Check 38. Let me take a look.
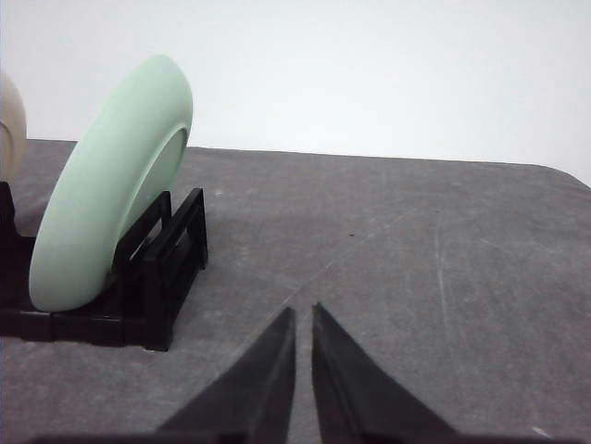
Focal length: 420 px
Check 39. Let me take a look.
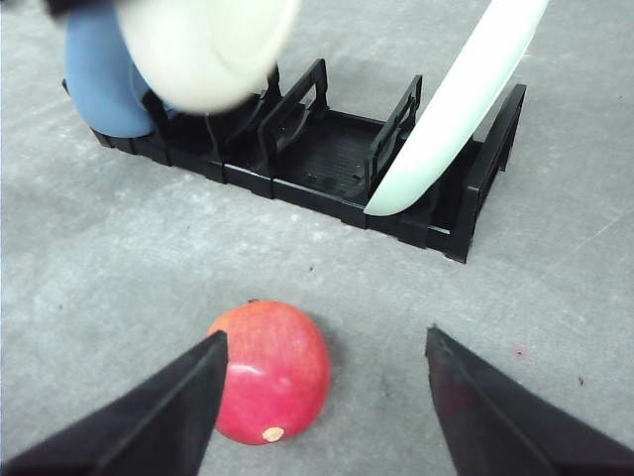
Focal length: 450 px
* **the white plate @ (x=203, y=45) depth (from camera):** 0.271 m
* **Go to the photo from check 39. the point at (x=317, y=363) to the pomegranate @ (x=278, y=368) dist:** 0.024 m
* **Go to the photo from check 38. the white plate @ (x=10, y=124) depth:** 0.350 m
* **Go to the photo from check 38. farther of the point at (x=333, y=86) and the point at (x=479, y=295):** the point at (x=333, y=86)
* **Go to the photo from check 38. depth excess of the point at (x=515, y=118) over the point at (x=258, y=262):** 0.275 m
